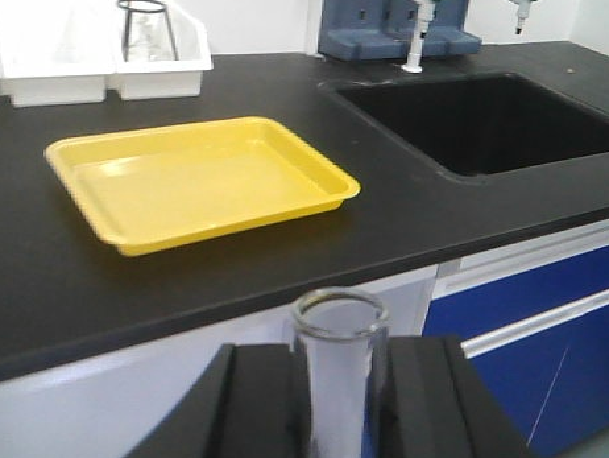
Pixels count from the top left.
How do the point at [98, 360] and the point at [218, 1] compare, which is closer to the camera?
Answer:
the point at [98, 360]
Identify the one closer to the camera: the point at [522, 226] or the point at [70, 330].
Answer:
the point at [70, 330]
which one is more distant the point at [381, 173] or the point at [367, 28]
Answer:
the point at [367, 28]
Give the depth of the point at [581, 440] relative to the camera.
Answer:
148.2 centimetres
